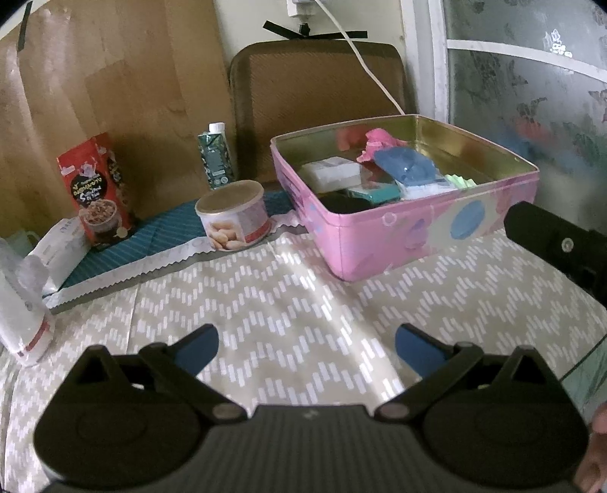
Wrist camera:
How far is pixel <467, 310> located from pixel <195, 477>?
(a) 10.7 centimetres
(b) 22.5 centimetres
(b)
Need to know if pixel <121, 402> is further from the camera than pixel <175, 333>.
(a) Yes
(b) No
(b)
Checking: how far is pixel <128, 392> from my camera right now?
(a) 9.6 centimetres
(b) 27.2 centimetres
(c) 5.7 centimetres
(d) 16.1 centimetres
(c)
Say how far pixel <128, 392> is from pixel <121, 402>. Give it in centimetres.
0.5 centimetres
